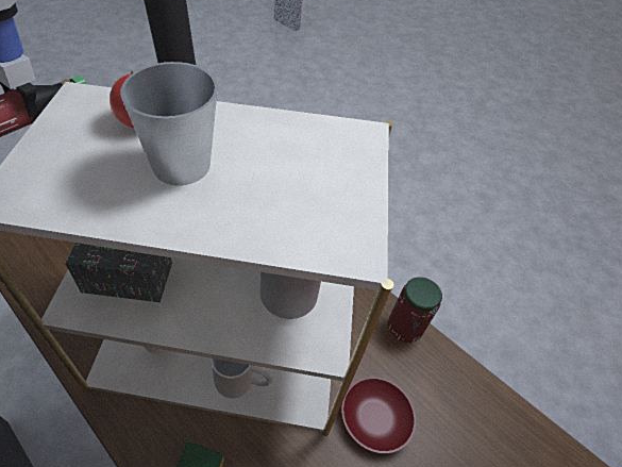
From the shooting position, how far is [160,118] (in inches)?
16.02

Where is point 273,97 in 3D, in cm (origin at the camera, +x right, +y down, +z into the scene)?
(-21.7, -78.0, 264.6)

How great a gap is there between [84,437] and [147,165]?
1.30m

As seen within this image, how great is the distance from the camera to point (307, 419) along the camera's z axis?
0.81m

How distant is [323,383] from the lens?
0.85 m

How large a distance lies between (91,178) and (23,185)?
70mm

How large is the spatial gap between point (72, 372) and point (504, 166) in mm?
2257

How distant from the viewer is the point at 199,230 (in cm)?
46.0

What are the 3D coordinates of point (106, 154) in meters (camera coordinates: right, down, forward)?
(-0.233, -0.090, 0.513)

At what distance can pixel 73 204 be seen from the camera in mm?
463

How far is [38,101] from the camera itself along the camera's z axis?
73.9 cm

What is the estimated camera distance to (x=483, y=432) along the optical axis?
84.3cm

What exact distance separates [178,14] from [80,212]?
1.727ft

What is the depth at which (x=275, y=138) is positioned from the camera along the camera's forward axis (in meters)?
0.56
